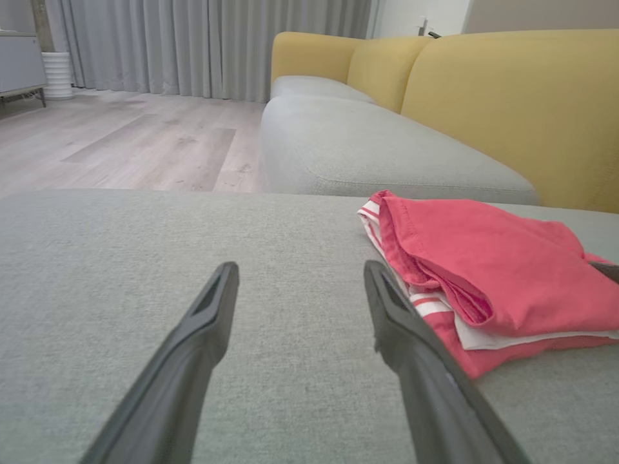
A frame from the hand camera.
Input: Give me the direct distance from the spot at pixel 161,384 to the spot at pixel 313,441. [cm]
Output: It's about 11.3cm.
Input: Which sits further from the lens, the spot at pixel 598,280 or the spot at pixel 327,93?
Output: Farther: the spot at pixel 327,93
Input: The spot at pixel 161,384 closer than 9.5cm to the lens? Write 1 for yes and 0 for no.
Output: 1
